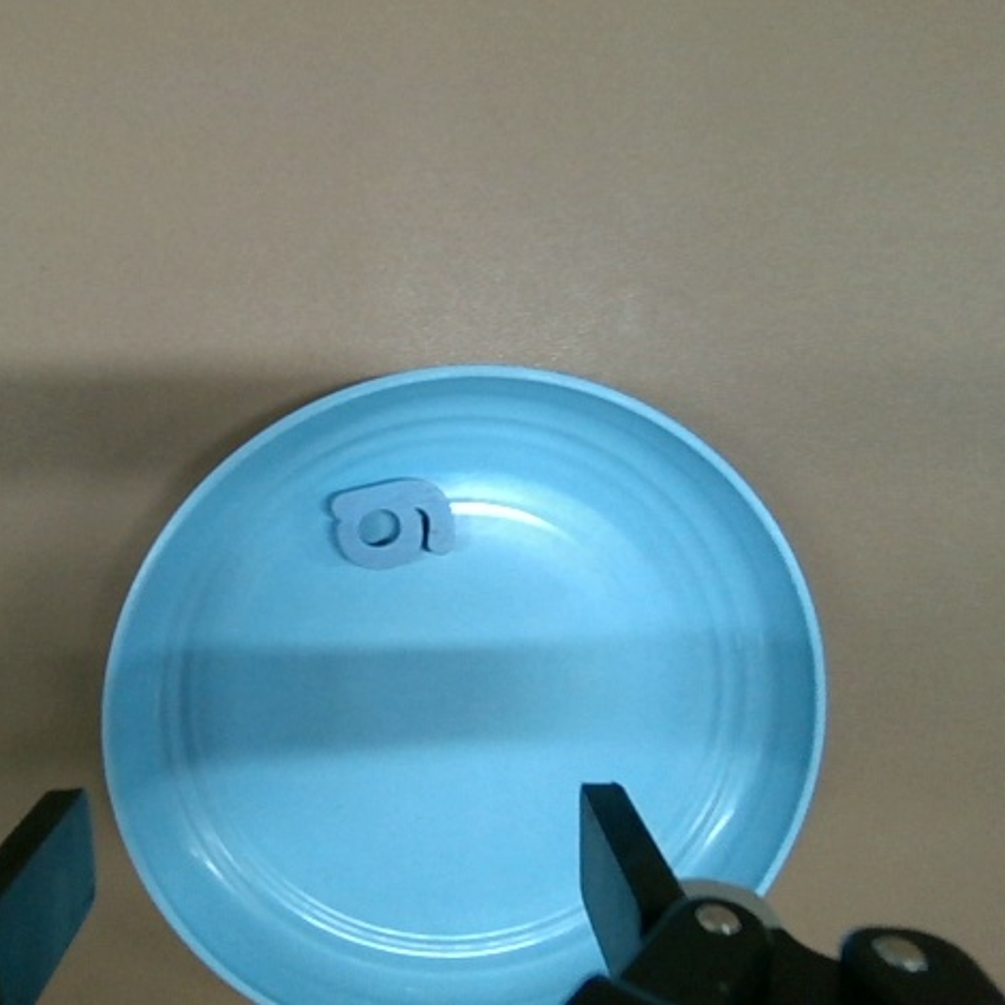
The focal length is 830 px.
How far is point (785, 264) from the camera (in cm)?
23.6
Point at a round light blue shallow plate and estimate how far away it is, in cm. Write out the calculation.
Pixel: (351, 747)
Endpoints: (107, 685), (822, 685)
Size in pixels = 822 - 107 = 715 px
Actual size ≈ 19.2 cm
Depth = focal length * actual size / size in pixels = 830 * 19.2 / 715 = 22.3 cm
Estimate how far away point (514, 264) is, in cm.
23.1
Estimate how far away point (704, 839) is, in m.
0.243
